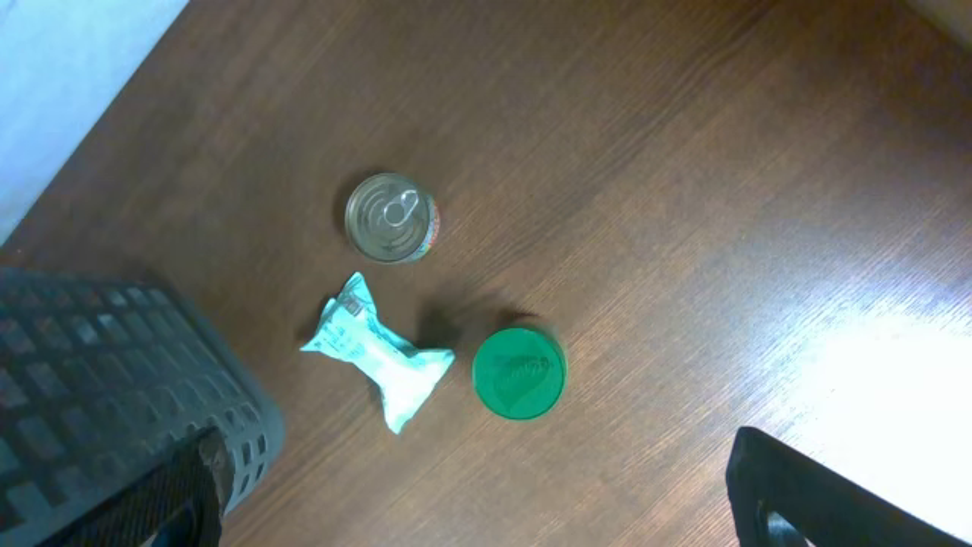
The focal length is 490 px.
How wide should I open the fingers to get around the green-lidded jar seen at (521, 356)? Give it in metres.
0.066 m or so.

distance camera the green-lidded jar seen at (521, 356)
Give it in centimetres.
34.6 cm from the camera.

